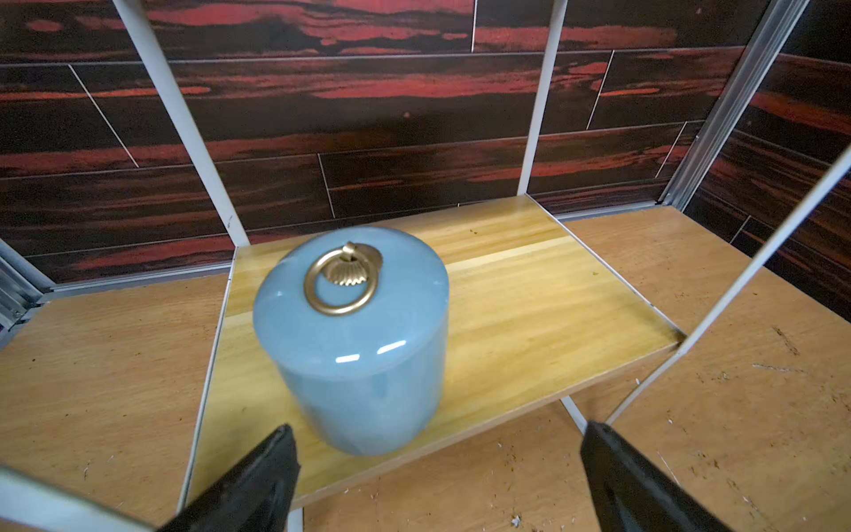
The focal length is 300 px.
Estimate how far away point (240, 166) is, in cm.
40.0
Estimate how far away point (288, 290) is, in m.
0.10
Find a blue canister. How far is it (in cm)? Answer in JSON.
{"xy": [353, 300], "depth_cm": 9.6}
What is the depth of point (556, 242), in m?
0.26
